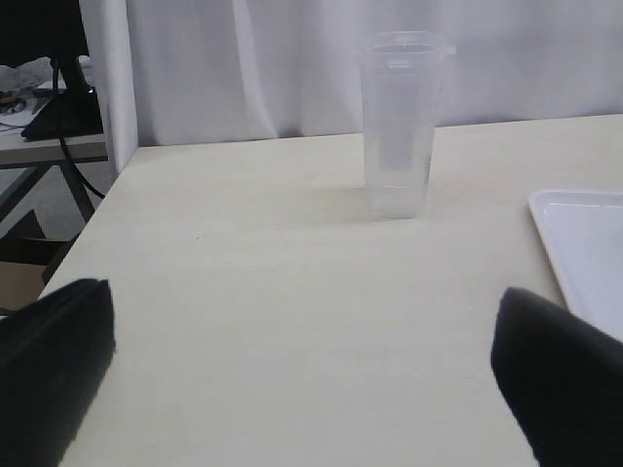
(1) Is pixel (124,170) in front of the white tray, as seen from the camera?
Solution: No.
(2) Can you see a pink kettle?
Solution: No.
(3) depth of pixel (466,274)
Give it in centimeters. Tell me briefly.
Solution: Measured from the camera, pixel (466,274) is 40.8 cm away.
